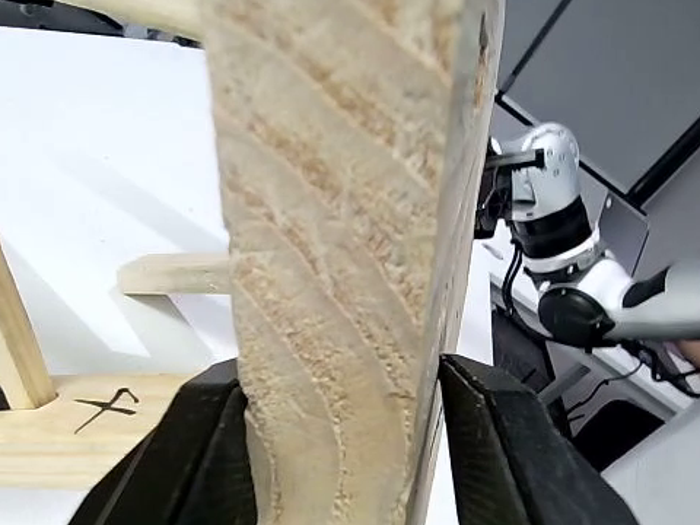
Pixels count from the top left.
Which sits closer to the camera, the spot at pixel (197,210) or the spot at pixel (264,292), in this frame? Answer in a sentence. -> For the spot at pixel (197,210) versus the spot at pixel (264,292), closer to the camera is the spot at pixel (264,292).
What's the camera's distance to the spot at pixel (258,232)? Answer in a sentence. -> The depth of the spot at pixel (258,232) is 0.066 meters.
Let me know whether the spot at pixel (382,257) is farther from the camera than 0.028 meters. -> Yep.
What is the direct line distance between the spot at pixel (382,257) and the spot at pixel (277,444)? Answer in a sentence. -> The spot at pixel (277,444) lies at a distance from the spot at pixel (382,257) of about 0.037 meters.
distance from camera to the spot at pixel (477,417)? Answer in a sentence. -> The z-distance from the camera to the spot at pixel (477,417) is 0.069 meters.
